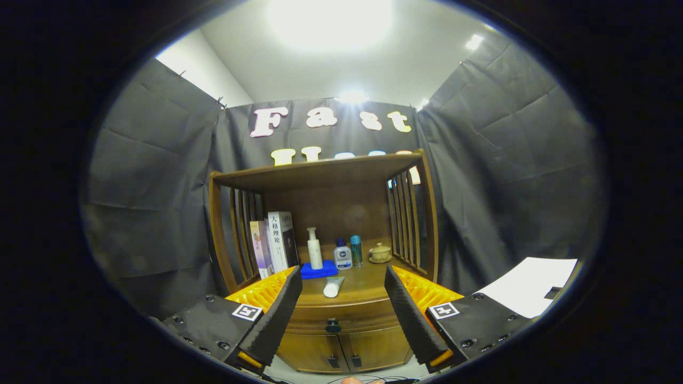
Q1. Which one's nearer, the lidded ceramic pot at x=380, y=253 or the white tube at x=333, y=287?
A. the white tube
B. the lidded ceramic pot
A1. A

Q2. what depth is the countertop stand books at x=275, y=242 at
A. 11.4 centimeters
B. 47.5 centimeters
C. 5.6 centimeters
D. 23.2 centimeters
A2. B

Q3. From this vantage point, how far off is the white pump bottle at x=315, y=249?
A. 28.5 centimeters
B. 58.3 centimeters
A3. B

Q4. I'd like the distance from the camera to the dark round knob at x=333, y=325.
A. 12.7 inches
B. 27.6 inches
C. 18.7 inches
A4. A

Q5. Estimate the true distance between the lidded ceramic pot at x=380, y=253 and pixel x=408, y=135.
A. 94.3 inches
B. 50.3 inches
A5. B

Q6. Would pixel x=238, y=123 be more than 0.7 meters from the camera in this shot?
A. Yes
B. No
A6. A

